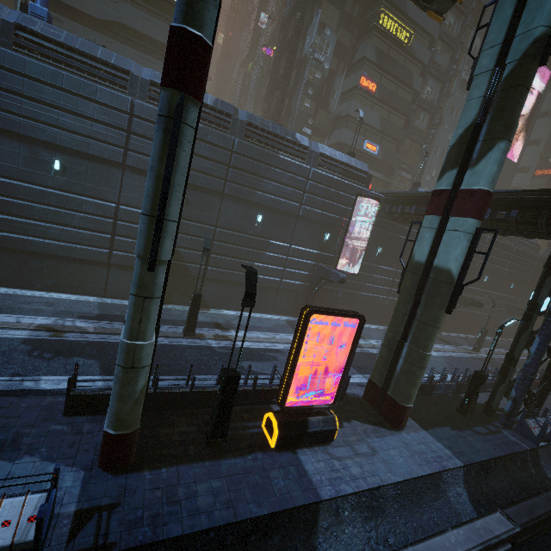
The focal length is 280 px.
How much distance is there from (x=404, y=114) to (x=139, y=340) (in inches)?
1571

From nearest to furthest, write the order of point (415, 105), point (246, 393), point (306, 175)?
1. point (246, 393)
2. point (306, 175)
3. point (415, 105)

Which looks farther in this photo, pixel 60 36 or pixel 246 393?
pixel 60 36

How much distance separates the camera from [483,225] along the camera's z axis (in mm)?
17188

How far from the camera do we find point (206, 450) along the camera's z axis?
8.40m

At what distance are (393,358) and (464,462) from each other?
4545 mm

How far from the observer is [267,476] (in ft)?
26.5

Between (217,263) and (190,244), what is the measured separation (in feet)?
7.45

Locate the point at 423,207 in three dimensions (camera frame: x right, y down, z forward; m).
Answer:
(11.27, -5.22, 21.03)

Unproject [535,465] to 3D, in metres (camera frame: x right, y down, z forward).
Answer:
(12.14, 8.85, 12.84)

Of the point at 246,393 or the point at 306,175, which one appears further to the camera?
the point at 306,175

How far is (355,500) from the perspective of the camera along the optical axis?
8.28 m

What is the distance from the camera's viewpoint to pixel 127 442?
273 inches

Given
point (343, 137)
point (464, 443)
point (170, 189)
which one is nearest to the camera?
point (170, 189)

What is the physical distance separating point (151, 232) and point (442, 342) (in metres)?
30.5

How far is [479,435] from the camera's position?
42.9 feet

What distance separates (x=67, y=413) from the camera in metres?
8.33

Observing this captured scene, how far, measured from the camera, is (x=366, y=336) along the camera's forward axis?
77.4 feet

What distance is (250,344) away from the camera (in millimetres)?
16312

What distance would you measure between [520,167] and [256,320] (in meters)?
77.2

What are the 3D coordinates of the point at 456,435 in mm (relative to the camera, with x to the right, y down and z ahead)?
(8269, 7287, 12570)

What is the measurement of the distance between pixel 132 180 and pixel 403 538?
20273 mm

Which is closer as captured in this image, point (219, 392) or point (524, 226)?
point (219, 392)
